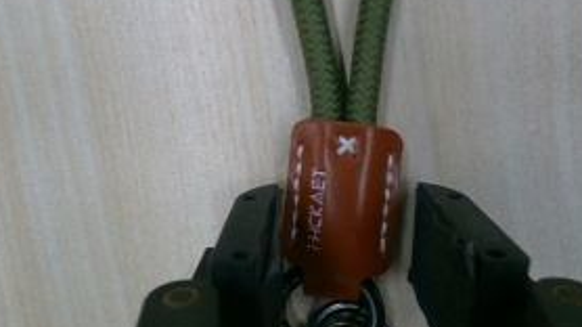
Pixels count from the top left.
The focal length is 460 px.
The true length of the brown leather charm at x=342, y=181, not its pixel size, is 0.032 meters.
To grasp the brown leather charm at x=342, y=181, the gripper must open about 0.022 meters.
